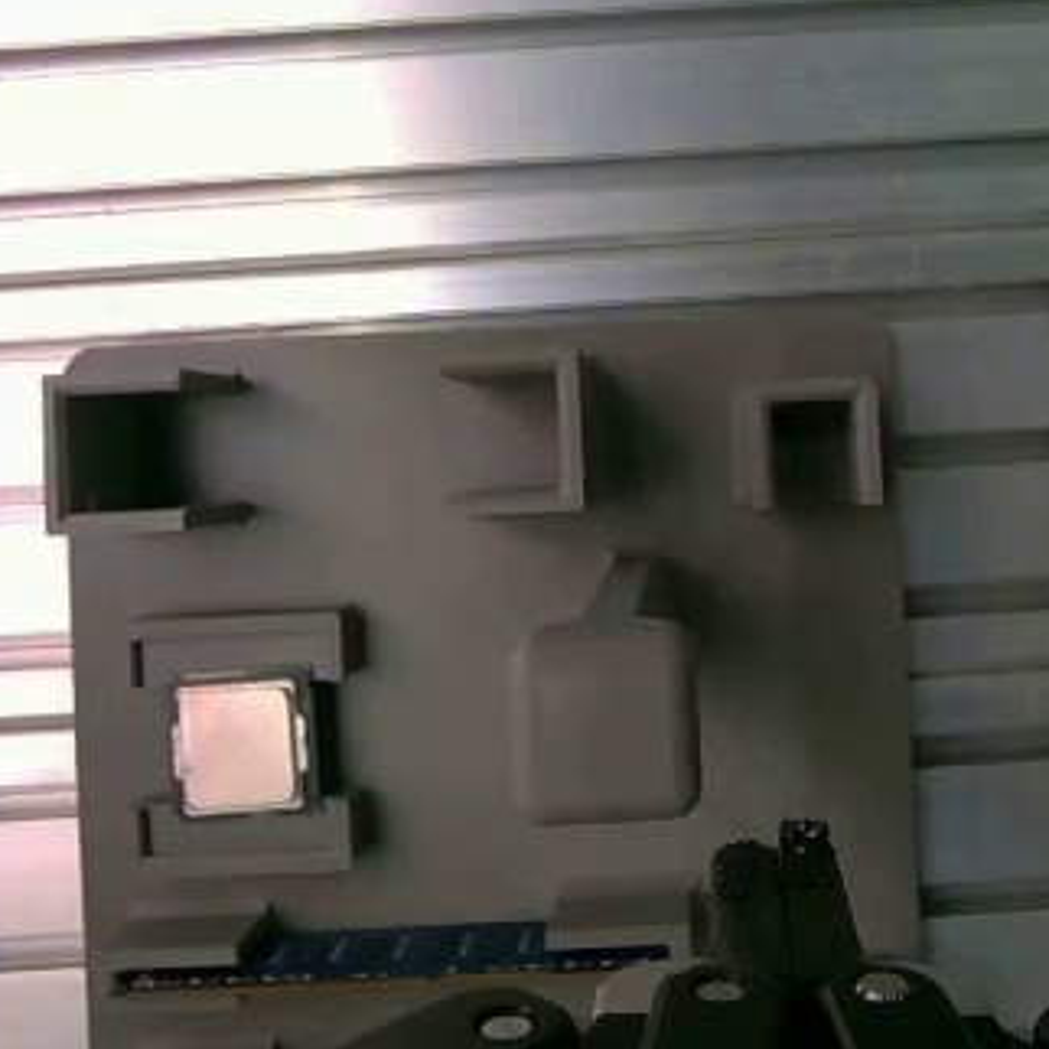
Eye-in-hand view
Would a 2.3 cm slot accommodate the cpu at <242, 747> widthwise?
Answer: no
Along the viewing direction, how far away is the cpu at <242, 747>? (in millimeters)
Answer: around 324 mm
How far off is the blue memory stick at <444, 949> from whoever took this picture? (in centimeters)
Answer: around 32.1 cm
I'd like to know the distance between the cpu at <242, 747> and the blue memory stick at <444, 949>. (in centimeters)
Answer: around 7.2 cm
